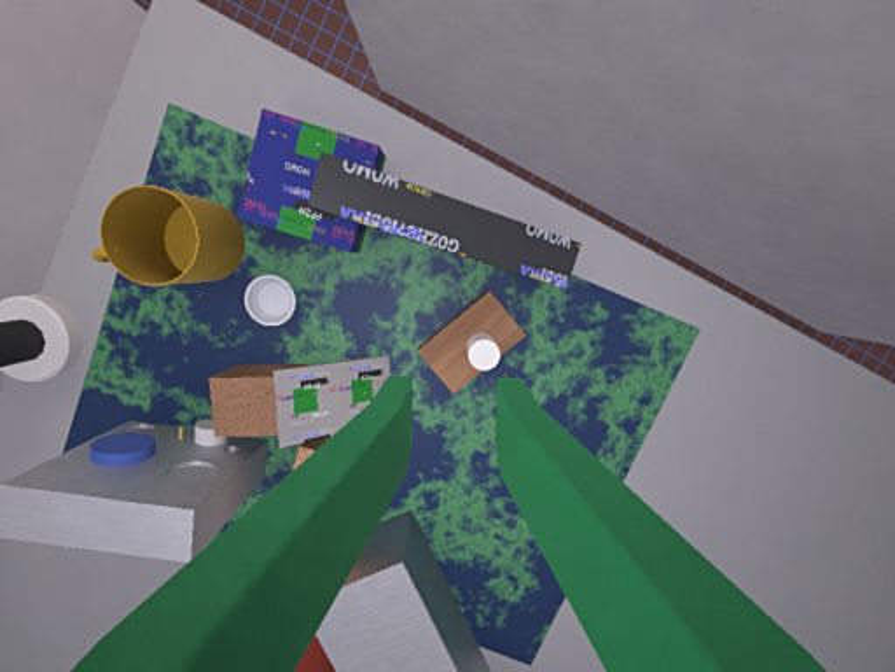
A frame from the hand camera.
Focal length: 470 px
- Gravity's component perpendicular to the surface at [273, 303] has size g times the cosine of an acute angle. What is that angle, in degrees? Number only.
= 1
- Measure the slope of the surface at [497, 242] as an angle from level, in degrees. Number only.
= 13
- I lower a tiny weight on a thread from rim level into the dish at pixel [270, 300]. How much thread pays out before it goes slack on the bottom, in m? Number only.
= 0.012
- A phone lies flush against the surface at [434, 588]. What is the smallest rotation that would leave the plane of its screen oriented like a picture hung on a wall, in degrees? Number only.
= 0
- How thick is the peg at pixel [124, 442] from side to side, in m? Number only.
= 0.051
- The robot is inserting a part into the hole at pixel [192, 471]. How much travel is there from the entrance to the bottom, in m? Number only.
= 0.004
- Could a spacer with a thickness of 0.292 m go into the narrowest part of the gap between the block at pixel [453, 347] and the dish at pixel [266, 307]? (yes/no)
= no
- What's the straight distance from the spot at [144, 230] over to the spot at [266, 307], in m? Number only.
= 0.130
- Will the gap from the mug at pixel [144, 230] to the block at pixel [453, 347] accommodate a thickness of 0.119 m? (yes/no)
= yes
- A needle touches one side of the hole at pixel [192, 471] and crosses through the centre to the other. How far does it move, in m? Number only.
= 0.042
